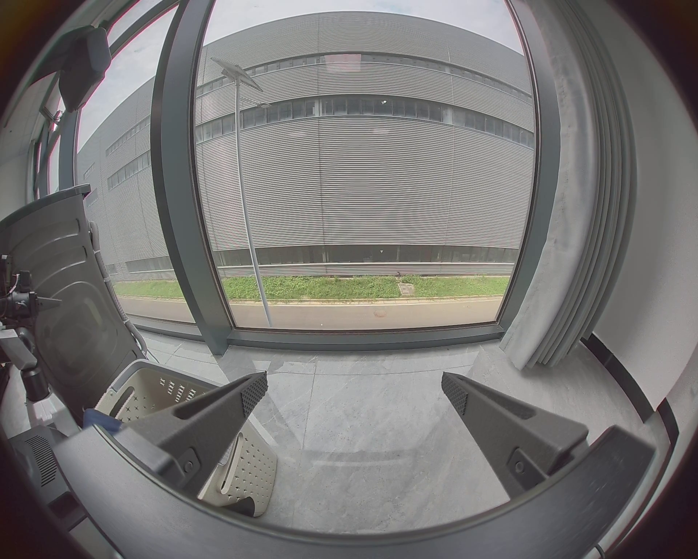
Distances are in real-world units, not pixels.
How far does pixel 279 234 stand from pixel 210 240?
1.091 ft

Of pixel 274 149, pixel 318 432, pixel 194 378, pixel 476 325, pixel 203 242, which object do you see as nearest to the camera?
pixel 194 378

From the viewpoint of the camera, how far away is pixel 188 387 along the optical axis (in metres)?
0.319

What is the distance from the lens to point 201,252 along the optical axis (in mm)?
669

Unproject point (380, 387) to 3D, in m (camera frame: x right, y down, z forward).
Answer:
(0.120, 0.419, 0.666)

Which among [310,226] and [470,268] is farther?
[470,268]

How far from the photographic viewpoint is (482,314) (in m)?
0.885

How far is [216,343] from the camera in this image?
0.742m

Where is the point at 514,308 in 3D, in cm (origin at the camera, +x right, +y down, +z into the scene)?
(83.7, 14.9, 76.9)

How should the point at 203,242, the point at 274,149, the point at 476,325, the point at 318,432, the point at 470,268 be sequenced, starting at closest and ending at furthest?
the point at 318,432
the point at 274,149
the point at 203,242
the point at 470,268
the point at 476,325

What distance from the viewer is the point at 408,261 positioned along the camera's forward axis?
2.469 ft

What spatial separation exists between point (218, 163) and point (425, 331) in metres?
1.166

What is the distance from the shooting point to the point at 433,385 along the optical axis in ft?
2.133

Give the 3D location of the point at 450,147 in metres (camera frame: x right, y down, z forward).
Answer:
(0.366, -0.478, 0.552)

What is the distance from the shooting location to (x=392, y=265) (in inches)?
29.90

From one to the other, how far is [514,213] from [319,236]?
2.819 ft

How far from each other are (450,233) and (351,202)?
412mm

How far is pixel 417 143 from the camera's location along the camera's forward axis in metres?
0.553

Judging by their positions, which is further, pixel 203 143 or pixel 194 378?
pixel 203 143

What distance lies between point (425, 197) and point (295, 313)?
74.2 cm

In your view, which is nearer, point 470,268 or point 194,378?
point 194,378

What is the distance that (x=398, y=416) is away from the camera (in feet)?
1.813

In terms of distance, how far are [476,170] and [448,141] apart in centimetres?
15.6
